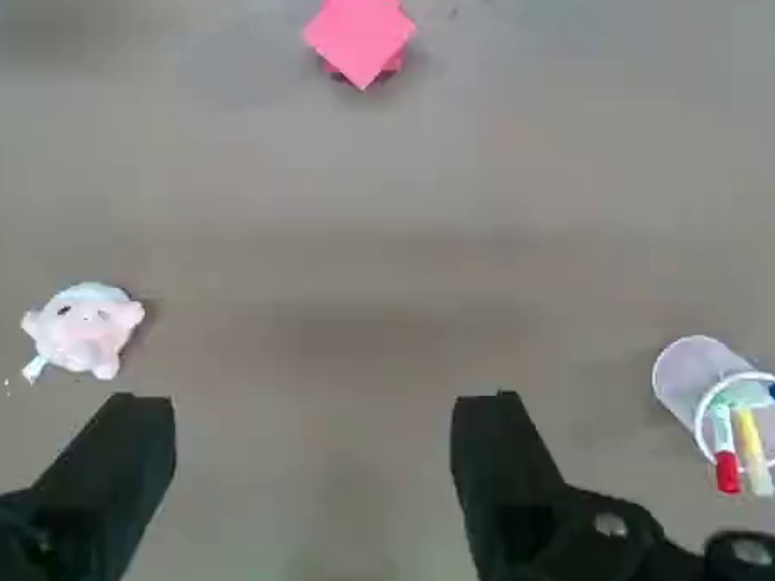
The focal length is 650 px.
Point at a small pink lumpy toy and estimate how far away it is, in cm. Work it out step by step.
Pixel: (81, 330)
Edge pixels: (26, 334), (135, 330)
Size in the image = sqrt((135 - 26)^2 + (334 - 330)^2) = 109 px
Actual size ≈ 9.7 cm
Depth = focal length * actual size / size in the image = 650 * 9.7 / 109 = 57.8 cm
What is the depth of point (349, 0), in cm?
47.1
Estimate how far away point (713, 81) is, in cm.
58.9
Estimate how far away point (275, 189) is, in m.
0.607
